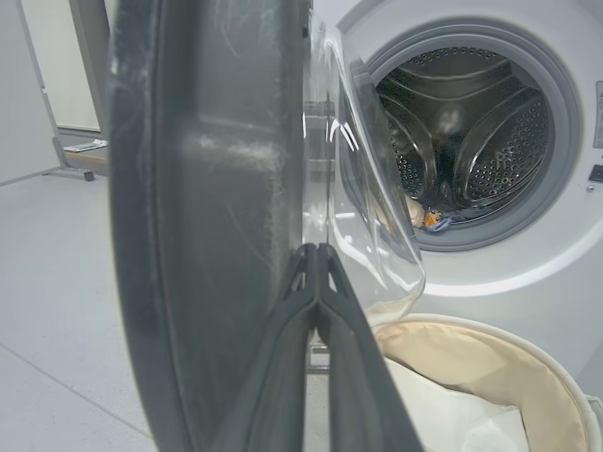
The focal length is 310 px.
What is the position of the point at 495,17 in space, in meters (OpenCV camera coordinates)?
(0.231, -0.250, 0.337)

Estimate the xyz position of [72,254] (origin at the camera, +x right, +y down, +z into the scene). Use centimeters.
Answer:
(-81.5, 10.2, 114.6)

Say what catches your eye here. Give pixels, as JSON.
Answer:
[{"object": "door", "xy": [208, 189]}]

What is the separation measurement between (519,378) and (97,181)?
2.120 meters

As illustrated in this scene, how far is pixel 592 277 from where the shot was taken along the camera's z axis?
39.8 cm

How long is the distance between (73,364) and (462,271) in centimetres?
85.3

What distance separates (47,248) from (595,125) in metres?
1.558

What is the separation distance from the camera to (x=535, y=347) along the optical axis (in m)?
0.444

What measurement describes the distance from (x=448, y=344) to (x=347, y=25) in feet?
1.748

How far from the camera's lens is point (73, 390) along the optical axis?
66.6 centimetres

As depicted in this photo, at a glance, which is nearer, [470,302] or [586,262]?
[586,262]

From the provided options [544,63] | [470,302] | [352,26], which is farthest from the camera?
[470,302]

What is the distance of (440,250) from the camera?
509mm

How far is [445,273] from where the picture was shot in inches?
20.64

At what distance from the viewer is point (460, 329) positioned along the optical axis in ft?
1.683

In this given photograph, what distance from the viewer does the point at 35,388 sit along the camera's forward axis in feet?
2.198

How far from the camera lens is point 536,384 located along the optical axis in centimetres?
44.7

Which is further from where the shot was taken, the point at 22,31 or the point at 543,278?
the point at 22,31
